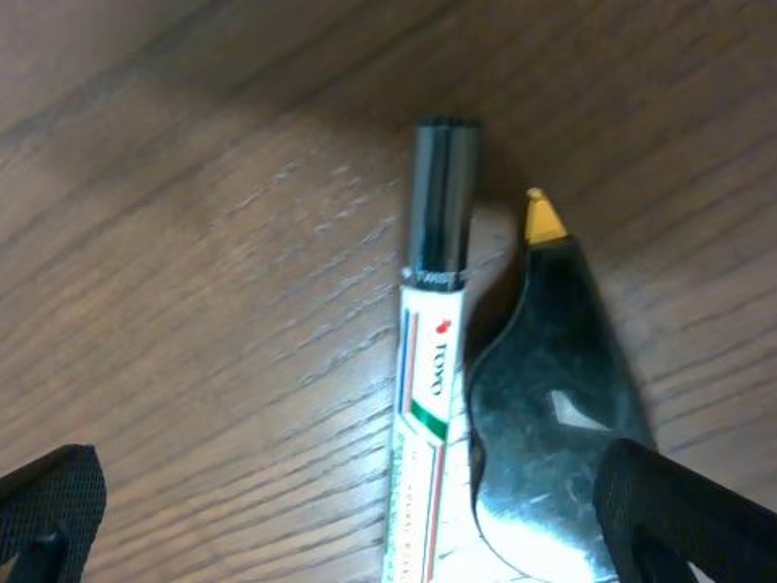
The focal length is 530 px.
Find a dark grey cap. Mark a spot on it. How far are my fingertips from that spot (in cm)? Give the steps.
Where the fingertips would meet: pixel (342, 482), depth ≈ 9.5 cm
Dark grey cap: pixel (447, 136), depth ≈ 11.0 cm
Forward = object depth - fingertip depth = 11.0 - 9.5 = 1.5 cm
Right of the fingertips ≈ 2.2 cm
Down from the fingertips ≈ -6.7 cm
Distance = √(forward² + right² + down²) = √(1.5² + 2.2² + (-6.7)²) = 7.2 cm
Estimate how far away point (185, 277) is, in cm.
14.6
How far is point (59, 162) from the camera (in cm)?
14.3
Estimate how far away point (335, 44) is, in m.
0.121
